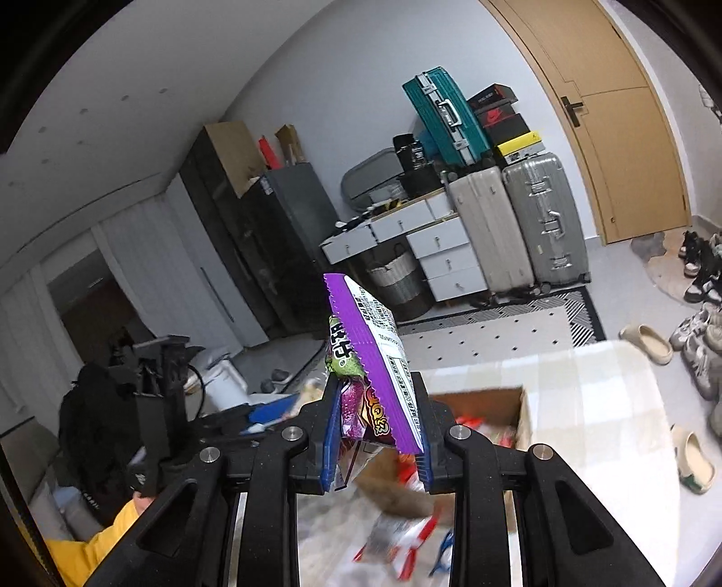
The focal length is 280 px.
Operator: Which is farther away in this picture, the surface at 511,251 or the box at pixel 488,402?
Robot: The surface at 511,251
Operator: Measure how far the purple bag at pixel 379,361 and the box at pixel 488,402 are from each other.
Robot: About 33.8cm
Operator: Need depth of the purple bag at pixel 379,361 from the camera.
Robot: About 9.4cm
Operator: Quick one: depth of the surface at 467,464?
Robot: About 6.4cm
